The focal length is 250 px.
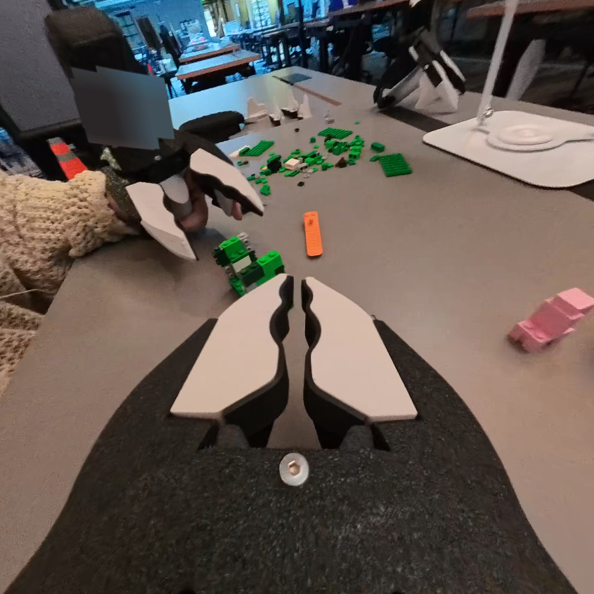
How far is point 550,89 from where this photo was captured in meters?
2.255

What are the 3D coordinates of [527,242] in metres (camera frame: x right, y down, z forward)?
(0.206, -0.049, 0.223)

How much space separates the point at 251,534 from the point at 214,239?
30.6 centimetres

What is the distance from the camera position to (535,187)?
0.274 meters

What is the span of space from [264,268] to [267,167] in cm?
31.0

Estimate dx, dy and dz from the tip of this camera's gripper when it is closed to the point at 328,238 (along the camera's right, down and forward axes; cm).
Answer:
(3.4, -5.4, 13.1)

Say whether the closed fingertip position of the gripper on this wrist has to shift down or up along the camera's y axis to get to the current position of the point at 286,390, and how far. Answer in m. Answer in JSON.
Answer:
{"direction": "down", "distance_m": 0.038}

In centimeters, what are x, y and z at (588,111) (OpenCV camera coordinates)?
(210.5, -134.0, 179.7)

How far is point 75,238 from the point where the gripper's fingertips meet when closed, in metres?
0.332

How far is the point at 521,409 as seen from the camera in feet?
0.464

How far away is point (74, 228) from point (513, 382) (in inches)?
18.04

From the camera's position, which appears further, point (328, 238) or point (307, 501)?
point (328, 238)

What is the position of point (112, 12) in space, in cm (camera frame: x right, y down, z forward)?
(-311.0, -479.2, 419.3)

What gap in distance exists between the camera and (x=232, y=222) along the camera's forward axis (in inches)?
13.09

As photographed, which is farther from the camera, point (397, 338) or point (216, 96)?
point (216, 96)

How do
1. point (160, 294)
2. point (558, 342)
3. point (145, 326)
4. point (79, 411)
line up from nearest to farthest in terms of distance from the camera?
point (558, 342)
point (79, 411)
point (145, 326)
point (160, 294)

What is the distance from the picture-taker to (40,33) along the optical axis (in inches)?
21.53

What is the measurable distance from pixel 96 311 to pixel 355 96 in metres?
0.900

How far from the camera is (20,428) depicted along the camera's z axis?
0.184 metres

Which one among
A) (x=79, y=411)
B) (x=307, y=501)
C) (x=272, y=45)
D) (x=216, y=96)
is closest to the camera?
(x=307, y=501)

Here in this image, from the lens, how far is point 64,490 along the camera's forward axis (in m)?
0.152

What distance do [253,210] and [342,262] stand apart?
0.100 meters

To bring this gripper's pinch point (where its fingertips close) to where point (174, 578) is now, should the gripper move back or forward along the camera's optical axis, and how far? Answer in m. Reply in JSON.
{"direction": "back", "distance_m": 0.106}

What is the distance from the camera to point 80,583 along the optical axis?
0.037 m

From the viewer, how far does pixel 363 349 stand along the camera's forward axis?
0.082 m

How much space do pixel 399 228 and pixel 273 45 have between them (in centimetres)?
661.3

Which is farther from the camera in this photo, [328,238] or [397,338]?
[328,238]
